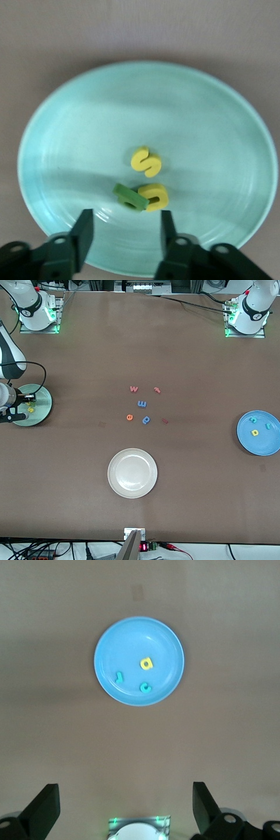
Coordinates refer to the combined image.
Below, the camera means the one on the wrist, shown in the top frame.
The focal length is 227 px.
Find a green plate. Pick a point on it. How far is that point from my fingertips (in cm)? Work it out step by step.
Where the fingertips would meet: at (128, 223), depth ≈ 16.4 cm
Green plate: at (72, 128), depth ≈ 17.2 cm
Forward = object depth - fingertip depth = 17.2 - 16.4 = 0.8 cm
Right of the fingertips ≈ -4.3 cm
Down from the fingertips ≈ -7.0 cm
Distance = √(forward² + right² + down²) = √(0.8² + (-4.3)² + (-7.0)²) = 8.3 cm
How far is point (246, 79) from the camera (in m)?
0.160
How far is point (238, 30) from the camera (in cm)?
14.8
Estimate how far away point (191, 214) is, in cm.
20.3
